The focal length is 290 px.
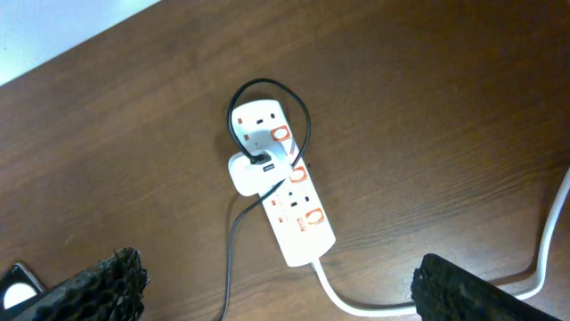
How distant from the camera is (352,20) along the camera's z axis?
0.372 meters

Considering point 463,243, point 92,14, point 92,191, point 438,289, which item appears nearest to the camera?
point 438,289

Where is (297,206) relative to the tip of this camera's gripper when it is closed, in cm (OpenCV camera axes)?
(1.8, 2.1, 25.4)

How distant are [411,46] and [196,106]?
0.290 m

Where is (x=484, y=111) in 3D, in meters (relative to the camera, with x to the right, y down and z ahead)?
(0.247, -0.059, 0.351)

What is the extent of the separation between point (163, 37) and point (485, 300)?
1.466 feet

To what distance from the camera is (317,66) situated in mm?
376

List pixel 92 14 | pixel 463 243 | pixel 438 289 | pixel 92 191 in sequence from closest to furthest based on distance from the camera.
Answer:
pixel 438 289 < pixel 463 243 < pixel 92 14 < pixel 92 191

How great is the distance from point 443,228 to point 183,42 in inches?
16.52

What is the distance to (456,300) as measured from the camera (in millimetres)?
74

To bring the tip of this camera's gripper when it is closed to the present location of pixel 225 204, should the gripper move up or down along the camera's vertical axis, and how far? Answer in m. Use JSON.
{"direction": "down", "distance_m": 0.025}

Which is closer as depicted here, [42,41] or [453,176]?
[453,176]

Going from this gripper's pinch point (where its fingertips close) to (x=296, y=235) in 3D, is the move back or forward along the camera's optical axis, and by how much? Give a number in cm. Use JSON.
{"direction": "forward", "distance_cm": 25.3}

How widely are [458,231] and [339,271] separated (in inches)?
6.03

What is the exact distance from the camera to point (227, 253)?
38.4 cm

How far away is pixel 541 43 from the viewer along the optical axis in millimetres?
345

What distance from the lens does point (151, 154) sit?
39.9cm

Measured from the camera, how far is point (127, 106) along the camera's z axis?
40.6 cm

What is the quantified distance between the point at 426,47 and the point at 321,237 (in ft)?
0.886

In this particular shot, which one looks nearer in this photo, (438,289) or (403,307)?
(438,289)

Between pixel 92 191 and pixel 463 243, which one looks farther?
pixel 92 191

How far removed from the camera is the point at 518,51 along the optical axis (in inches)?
13.70

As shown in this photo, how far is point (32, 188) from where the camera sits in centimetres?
42.1

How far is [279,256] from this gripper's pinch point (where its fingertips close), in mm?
296

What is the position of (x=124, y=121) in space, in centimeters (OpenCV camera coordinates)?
(-22.3, -5.3, 40.6)

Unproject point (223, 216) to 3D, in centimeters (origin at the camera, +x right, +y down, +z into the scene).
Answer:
(-7.9, 7.5, 38.6)

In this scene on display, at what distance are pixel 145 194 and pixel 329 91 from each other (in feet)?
0.937
